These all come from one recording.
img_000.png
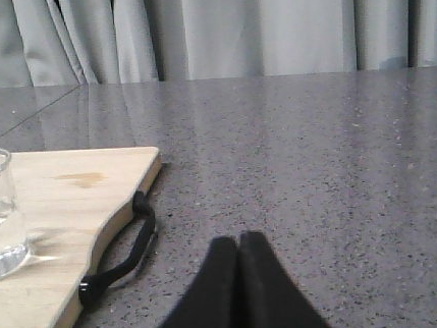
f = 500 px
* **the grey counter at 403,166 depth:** 39.9 centimetres
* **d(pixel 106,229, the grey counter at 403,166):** 23.5 centimetres
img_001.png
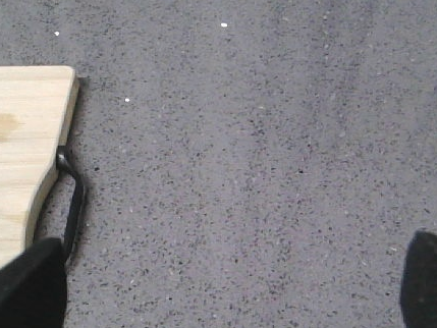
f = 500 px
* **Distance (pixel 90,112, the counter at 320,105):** 18.4 centimetres
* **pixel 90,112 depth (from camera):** 39.9 centimetres
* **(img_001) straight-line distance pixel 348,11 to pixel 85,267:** 33.7 centimetres
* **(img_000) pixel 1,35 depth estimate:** 76.6 centimetres
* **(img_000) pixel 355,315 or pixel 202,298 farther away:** Pixel 355,315
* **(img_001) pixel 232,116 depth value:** 39.4 centimetres
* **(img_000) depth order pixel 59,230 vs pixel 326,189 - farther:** Pixel 326,189
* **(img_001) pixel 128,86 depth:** 41.6 centimetres
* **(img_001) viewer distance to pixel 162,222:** 33.7 centimetres
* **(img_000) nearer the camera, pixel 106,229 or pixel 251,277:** Pixel 251,277
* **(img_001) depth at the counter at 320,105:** 40.0 centimetres
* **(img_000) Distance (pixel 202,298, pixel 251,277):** 1.1 centimetres
